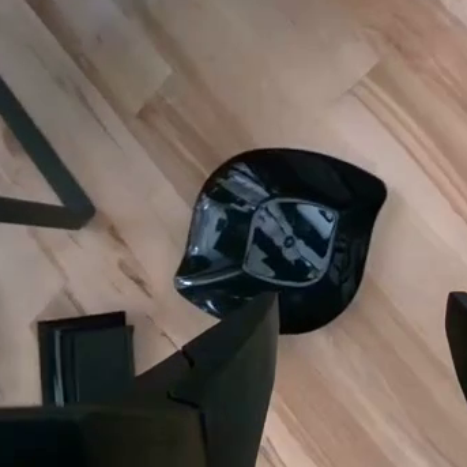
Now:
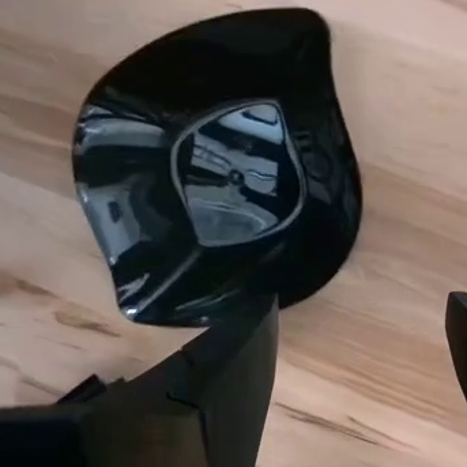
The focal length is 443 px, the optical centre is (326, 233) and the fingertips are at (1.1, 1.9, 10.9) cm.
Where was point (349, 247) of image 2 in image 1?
[332, 317]
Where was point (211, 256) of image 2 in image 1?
[245, 279]
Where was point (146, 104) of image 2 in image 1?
[271, 181]
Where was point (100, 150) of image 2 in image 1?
[234, 189]
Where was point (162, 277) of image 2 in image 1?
[212, 275]
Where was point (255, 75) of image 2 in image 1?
[337, 196]
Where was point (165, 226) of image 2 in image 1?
[231, 247]
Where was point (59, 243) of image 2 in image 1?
[156, 219]
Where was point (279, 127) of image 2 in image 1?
[331, 229]
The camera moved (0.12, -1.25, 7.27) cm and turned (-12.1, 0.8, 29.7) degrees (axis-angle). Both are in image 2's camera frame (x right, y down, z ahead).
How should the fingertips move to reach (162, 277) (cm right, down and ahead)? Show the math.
In image 1: (212, 275)
Lens distortion: small
Without the rotation = (212, 275) rotated by (12.1, -0.8, -29.7) degrees = (219, 238)
Shift in x = 219 − 162 = 57 px
Pixels from centre = 219 − 326 = -107 px
Depth = (focal length × move right − pixels from centre × move ahead) ÷ shift = (443 × 0.12 − (-107) × 7.27) ÷ 57 = (53.16 − (-777.89)) ÷ 57 = 831.05 ÷ 57 = 14.6 cm
Right of the camera = (x − centre x) × depth ÷ focal length = (162 − 326) × 14.6 ÷ 443 = -5.4 cm
Down from the camera = (y − centre y) × depth ÷ focal length = (277 − 233) × 14.6 ÷ 443 = 1.5 cm
Offset = (right, down, depth) − fingertips = (-5.4, 1.5, 14.6) − (1.1, 1.9, 10.9) = (-6.5, -0.4, 3.7) cm
Between the fingers? no
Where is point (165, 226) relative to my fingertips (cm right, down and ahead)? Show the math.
In image 1: (231, 247)
Lens distortion: small
Without the rotation = (231, 247) rotated by (12.1, -0.8, -29.7) degrees = (220, 204)
Shift in x = 220 − 165 = 55 px
Pixels from centre = 220 − 326 = -106 px
Depth = (focal length × move right − pixels from centre × move ahead) ÷ shift = (443 × 0.12 − (-106) × 7.27) ÷ 55 = (53.16 − (-770.62)) ÷ 55 = 823.78 ÷ 55 = 15.0 cm
Right of the camera = (x − centre x) × depth ÷ focal length = (165 − 326) × 15.0 ÷ 443 = -5.5 cm
Down from the camera = (y − centre y) × depth ÷ focal length = (226 − 233) × 15.0 ÷ 443 = -0.2 cm
Offset = (right, down, depth) − fingertips = (-5.5, -0.2, 15.0) − (1.1, 1.9, 10.9) = (-6.6, -2.1, 4.1) cm
Between the fingers? no
